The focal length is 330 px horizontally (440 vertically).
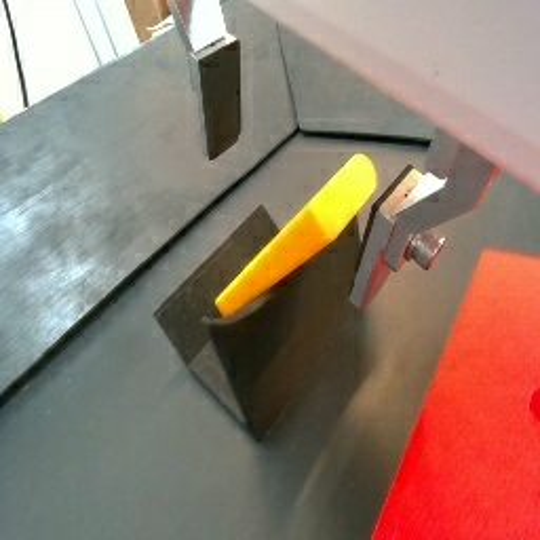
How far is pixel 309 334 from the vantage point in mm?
211

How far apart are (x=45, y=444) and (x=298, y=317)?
0.21 m

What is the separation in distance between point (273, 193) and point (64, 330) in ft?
0.81

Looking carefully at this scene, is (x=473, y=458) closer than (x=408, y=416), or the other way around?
(x=473, y=458)

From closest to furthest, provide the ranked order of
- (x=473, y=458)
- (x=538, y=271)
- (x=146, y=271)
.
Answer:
1. (x=473, y=458)
2. (x=538, y=271)
3. (x=146, y=271)

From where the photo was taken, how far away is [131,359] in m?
0.28

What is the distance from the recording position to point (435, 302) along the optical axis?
0.717 feet

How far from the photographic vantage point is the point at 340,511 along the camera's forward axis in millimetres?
160

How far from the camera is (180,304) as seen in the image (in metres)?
0.26

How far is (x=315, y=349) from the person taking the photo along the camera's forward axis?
219 mm

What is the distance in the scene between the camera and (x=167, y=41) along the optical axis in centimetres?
46.2

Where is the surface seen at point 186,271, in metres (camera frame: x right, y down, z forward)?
(-0.080, -0.001, 0.345)

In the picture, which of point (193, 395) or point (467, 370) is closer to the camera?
point (467, 370)

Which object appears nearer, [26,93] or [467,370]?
[467,370]

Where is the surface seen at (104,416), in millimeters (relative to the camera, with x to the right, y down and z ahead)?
(-122, 83, 251)

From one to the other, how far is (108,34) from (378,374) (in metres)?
0.53

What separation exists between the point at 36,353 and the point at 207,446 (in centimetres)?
21.2

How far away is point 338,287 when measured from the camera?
225mm

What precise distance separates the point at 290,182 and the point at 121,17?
0.35 m

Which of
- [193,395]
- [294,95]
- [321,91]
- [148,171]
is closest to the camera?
[193,395]

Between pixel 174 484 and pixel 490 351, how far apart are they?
0.17 meters

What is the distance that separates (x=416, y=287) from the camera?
0.23m

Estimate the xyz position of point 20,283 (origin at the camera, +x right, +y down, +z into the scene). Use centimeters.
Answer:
(-24.3, 0.8, 32.6)
